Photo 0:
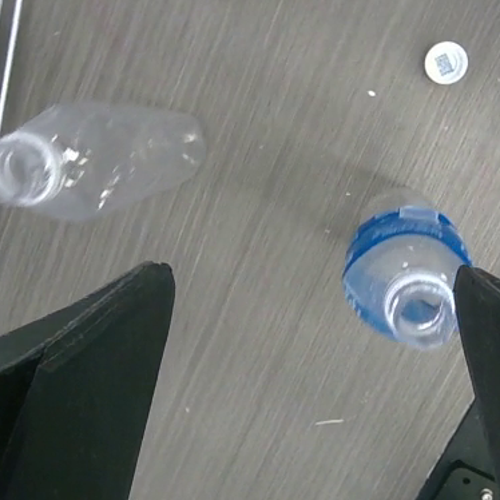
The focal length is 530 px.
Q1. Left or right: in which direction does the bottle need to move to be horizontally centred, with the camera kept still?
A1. Right

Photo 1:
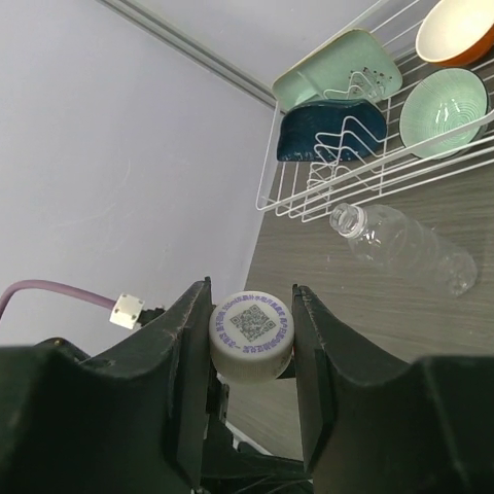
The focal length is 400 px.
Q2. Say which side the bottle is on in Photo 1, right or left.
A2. Right

